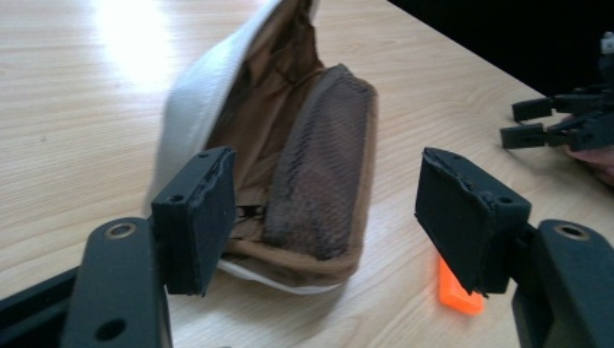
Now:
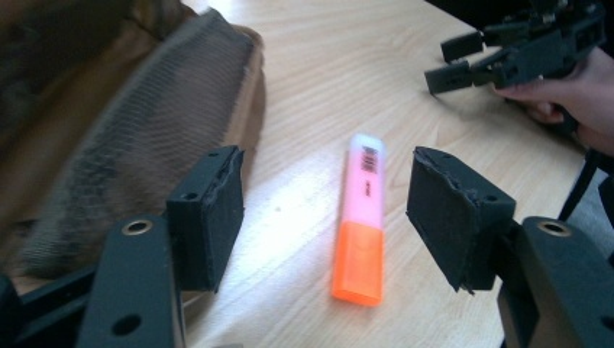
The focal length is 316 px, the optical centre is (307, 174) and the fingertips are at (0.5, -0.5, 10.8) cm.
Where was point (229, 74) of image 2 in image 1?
[358, 116]
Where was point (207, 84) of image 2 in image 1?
[346, 123]
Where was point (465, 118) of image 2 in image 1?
[536, 172]
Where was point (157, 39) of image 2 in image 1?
[287, 81]
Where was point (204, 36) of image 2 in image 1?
[339, 85]
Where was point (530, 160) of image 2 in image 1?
[600, 217]
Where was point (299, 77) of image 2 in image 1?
[393, 122]
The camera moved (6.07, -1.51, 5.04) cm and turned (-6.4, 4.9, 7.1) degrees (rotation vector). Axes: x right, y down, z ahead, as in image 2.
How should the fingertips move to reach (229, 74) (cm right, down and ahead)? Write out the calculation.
Match in image 1: (358, 116)
Lens distortion: small
Without the rotation = (358, 116) rotated by (6.4, -4.9, -7.1) degrees = (322, 75)
Shift in x = 322 − 229 = 93 px
Pixels from centre = 322 − 307 = 15 px
Depth = (focal length × move right − pixels from centre × move ahead) / shift = (316 × 6.07 − 15 × 5.04) / 93 = (1918.12 − 75.6) / 93 = 1842.52 / 93 = 19.8 cm
Right of the camera = (x − centre x) × depth / focal length = (229 − 307) × 19.8 / 316 = -4.9 cm
Down from the camera = (y − centre y) × depth / focal length = (74 − 174) × 19.8 / 316 = -6.3 cm
Offset = (right, down, depth) − fingertips = (-4.9, -6.3, 19.8) − (0.5, -0.5, 10.8) = (-5.4, -5.8, 9.0) cm
Would closing now pinch that exact spot? no
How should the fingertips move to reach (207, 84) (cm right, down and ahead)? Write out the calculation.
Match in image 1: (346, 123)
Lens distortion: small
Without the rotation = (346, 123) rotated by (6.4, -4.9, -7.1) degrees = (311, 84)
Shift in x = 311 − 207 = 104 px
Pixels from centre = 311 − 307 = 4 px
Depth = (focal length × move right − pixels from centre × move ahead) / shift = (316 × 6.07 − 4 × 5.04) / 104 = (1918.12 − 20.16) / 104 = 1897.96 / 104 = 18.2 cm
Right of the camera = (x − centre x) × depth / focal length = (207 − 307) × 18.2 / 316 = -5.8 cm
Down from the camera = (y − centre y) × depth / focal length = (84 − 174) × 18.2 / 316 = -5.2 cm
Offset = (right, down, depth) − fingertips = (-5.8, -5.2, 18.2) − (0.5, -0.5, 10.8) = (-6.3, -4.7, 7.4) cm
Would closing now pinch that exact spot? no
